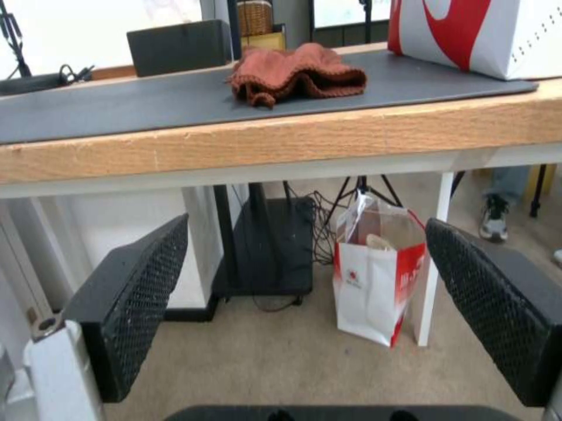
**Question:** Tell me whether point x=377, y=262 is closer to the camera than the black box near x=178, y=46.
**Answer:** no

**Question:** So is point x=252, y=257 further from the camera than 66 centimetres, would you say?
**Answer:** yes

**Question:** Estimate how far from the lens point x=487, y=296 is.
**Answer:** 8.8 centimetres

